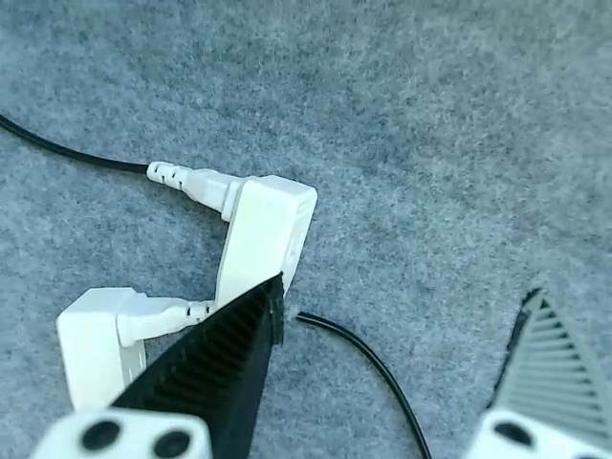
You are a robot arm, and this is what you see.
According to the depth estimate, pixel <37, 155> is 16.5 cm from the camera.
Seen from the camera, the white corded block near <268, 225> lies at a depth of 13.3 cm.
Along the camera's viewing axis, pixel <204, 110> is 15.5 cm out.
